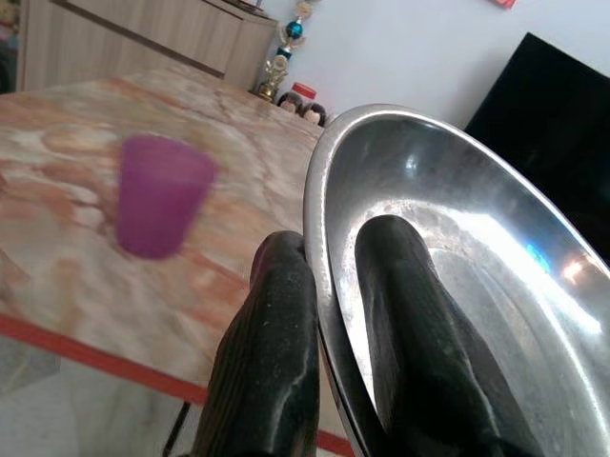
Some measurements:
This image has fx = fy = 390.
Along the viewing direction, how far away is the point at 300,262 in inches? Relative to the camera, the point at 300,262 sits at a depth of 3 in.
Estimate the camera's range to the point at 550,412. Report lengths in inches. Looking through the camera, the point at 550,412 is about 6 in away.
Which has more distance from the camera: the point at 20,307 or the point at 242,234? Out of the point at 242,234 and the point at 20,307, the one further from the camera is the point at 242,234.
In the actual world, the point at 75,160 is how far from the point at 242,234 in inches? Measured point to point, the point at 75,160 and the point at 242,234 are 7 in apart.
